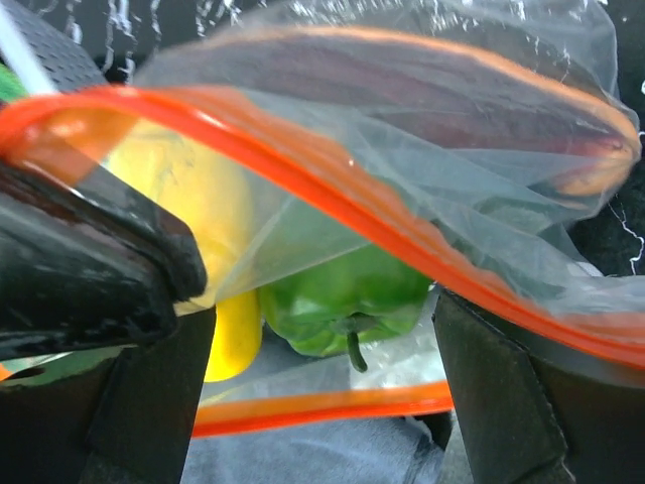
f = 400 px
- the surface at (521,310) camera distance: 99 millimetres
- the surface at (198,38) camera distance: 281 millimetres
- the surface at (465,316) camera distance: 117 millimetres
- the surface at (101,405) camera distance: 75 millimetres
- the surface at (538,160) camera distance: 186 millimetres
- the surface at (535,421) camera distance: 77 millimetres
